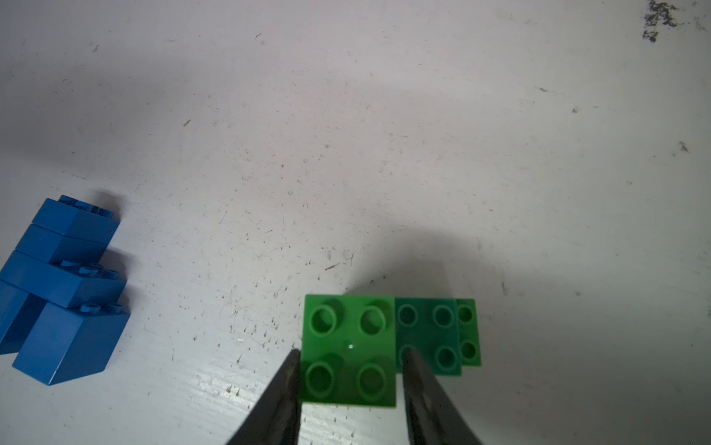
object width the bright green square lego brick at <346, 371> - 0.031 metres
